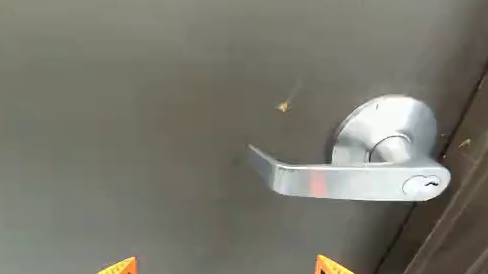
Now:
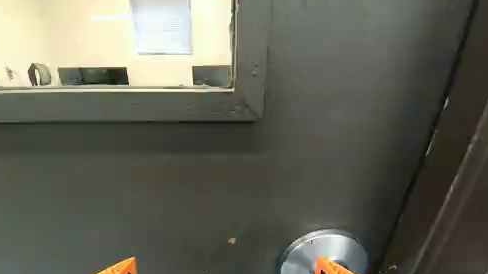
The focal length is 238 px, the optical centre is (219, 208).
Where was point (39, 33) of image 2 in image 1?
out of view
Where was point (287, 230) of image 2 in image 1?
[348, 92]
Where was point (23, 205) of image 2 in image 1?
[56, 46]
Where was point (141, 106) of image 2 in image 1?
out of view
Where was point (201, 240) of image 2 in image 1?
[248, 102]
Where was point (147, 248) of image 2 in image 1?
[187, 111]
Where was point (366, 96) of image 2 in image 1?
out of view
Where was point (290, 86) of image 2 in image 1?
out of view
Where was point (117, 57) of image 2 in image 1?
out of view
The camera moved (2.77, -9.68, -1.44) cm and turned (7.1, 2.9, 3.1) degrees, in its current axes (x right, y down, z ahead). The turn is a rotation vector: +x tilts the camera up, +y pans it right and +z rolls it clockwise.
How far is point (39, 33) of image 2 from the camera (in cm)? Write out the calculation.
In image 1: out of view, so can't triangulate
Estimated depth ≈ 16.0 cm
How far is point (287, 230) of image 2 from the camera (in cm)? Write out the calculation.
In image 1: (348, 92)
Lens distortion: small
Corrected for the turn = (348, 92) rotated by (-7.1, -2.9, -3.1) degrees = (322, 123)
Shift in y = 123 - 230 = -107 px
Pixels from centre = 123 - 208 = -85 px
Depth = (focal length * move down - pixels from centre * move ahead) / shift = (238 * (-9.68) - (-85) * (-1.44)) / (-107) = (-2303.84 - 122.4) / (-107) = -2426.24 / (-107) = 22.7 cm
